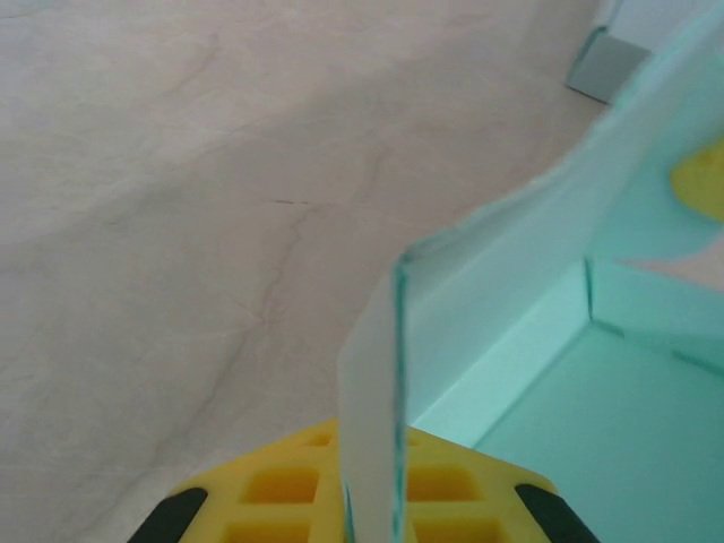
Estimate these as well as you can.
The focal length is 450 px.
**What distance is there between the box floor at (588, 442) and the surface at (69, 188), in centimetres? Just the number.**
28.9

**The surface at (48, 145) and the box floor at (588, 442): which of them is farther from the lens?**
surface at (48, 145)

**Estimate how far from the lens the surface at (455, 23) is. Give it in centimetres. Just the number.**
31.1

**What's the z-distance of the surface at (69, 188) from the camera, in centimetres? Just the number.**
23.8

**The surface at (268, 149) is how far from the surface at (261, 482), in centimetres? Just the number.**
21.7

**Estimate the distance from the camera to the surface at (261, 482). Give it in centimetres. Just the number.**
7.0

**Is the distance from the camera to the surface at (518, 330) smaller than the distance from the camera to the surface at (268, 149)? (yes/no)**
Yes.

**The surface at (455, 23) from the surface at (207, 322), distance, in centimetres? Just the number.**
26.4

